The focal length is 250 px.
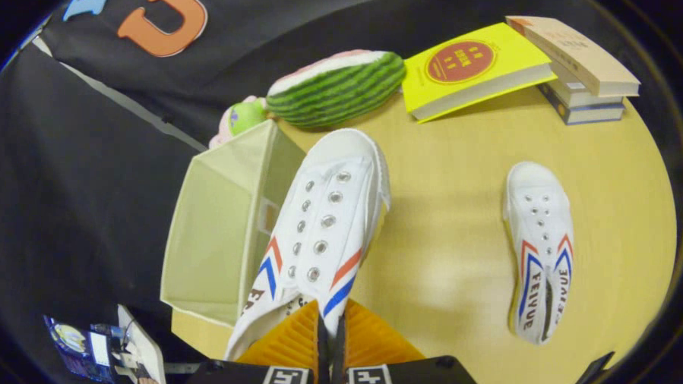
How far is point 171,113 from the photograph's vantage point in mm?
763

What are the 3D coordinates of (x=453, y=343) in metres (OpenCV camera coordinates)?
(0.139, 0.204, 0.212)

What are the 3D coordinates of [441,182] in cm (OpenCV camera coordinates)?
(14.3, -1.6, 32.9)

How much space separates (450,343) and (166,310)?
1.102 m

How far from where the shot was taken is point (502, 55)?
25.8cm

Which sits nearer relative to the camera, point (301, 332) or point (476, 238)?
point (301, 332)

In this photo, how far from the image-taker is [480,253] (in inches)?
10.13

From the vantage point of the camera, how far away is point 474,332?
209 mm

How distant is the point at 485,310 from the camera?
0.715 feet

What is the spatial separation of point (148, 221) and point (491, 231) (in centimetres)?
106.8

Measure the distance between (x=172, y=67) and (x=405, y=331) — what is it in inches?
38.65

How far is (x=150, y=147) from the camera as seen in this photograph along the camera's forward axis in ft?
2.450

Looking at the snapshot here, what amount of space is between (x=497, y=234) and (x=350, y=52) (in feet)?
1.385

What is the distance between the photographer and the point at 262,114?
0.538 meters

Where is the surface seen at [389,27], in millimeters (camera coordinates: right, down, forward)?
(127, -471, 463)

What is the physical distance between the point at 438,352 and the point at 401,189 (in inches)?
10.48

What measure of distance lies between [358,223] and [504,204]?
0.239m

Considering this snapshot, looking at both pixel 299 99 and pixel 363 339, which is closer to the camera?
pixel 363 339

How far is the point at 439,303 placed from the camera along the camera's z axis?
0.250 m

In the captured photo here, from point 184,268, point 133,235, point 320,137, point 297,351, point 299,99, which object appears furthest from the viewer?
point 133,235

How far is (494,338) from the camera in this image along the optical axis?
0.190 m

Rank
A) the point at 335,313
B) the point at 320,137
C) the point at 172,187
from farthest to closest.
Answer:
the point at 172,187, the point at 320,137, the point at 335,313

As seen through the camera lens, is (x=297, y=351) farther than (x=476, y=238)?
No
